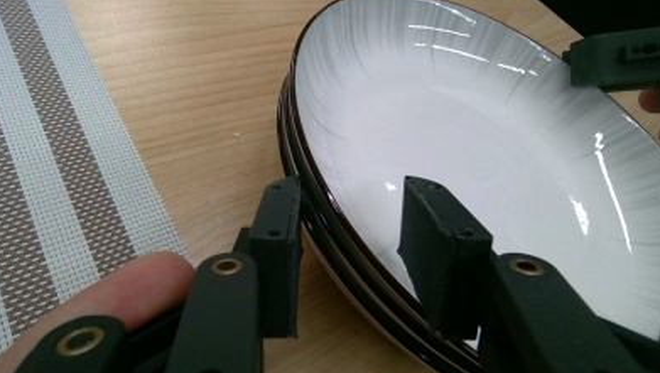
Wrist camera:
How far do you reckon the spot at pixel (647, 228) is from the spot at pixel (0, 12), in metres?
0.304

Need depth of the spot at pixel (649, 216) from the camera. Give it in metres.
0.177

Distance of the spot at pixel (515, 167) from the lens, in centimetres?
19.7

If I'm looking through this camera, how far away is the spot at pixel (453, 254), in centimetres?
7.0

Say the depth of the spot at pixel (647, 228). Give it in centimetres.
17.5

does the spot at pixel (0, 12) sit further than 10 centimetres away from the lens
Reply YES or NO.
YES

